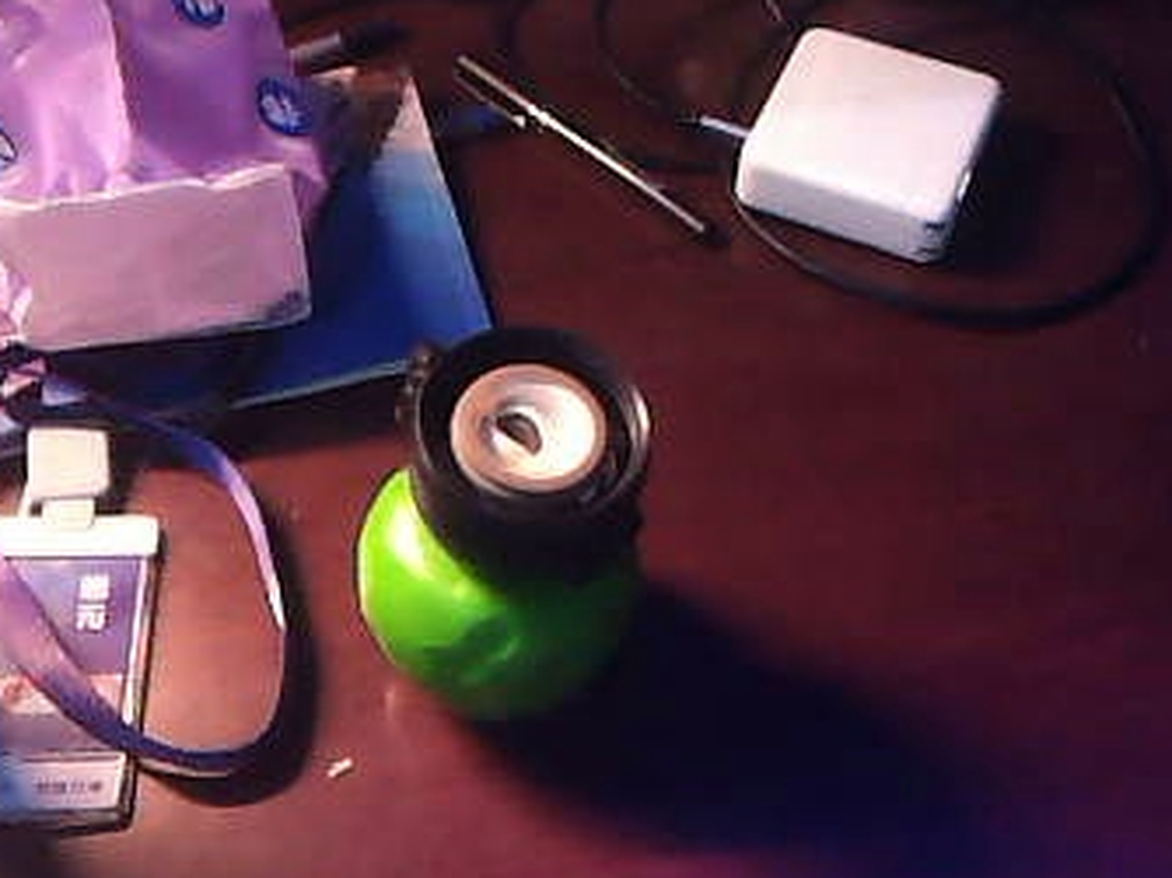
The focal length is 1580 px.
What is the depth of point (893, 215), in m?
0.567
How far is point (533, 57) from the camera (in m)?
0.657
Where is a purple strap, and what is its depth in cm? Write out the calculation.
Position in the image: (5, 599)
Edges: (7, 645), (237, 473)
Size in pixels = √((237 - 7)² + (645 - 473)²) = 287 px
Physical size ≈ 9.2 cm
Depth = focal length · physical size / size in pixels = 1580 · 9.2 / 287 = 50.6 cm
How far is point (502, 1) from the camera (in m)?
0.678
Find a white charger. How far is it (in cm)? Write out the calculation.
Position in the image: (862, 152)
Edges: (763, 107), (969, 174)
Size in pixels = √((969 - 763)² + (174 - 107)²) = 217 px
Physical size ≈ 7.9 cm
Depth = focal length · physical size / size in pixels = 1580 · 7.9 / 217 = 57.5 cm
